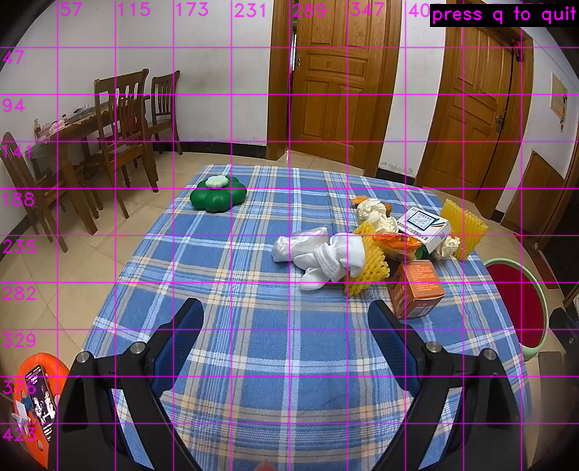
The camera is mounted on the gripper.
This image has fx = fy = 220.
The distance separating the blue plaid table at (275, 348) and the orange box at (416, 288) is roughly 148 millimetres.
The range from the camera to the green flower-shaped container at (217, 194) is 331 millimetres.
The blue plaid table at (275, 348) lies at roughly 187 millimetres from the camera.
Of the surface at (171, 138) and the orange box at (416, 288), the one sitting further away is the surface at (171, 138).
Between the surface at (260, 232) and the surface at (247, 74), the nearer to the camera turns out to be the surface at (260, 232).
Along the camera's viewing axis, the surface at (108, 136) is 965 millimetres out.
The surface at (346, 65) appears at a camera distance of 1400 millimetres.
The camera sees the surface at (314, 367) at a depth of 172 millimetres.
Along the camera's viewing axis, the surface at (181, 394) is 142 millimetres out.
